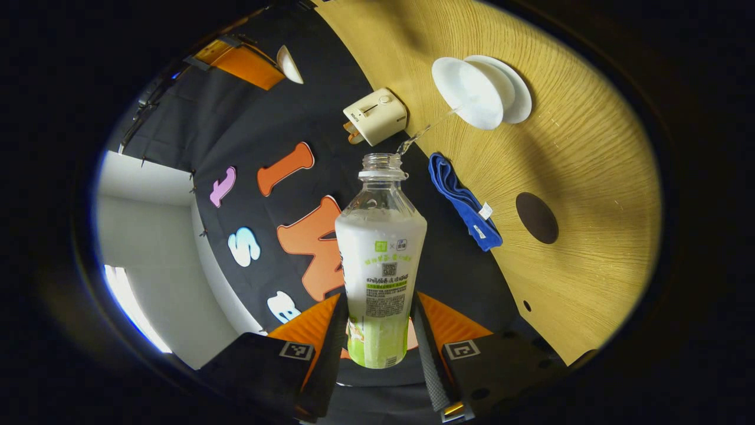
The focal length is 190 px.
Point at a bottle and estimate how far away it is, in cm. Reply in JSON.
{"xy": [381, 225], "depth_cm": 9.3}
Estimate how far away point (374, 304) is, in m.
0.10
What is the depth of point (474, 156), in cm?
29.7
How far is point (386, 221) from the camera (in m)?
0.10
